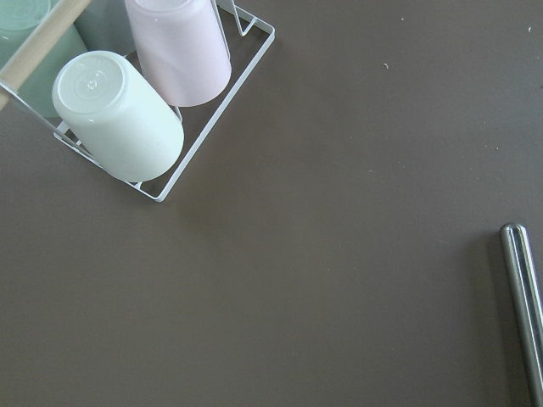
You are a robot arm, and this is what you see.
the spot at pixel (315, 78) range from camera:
0.437 metres.
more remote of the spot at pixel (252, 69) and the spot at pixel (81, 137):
The spot at pixel (252, 69).
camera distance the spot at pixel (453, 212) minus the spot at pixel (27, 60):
0.161 metres.
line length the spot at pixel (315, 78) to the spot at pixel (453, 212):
0.205 metres.
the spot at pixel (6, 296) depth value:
0.385 metres.
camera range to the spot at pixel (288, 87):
0.435 metres.
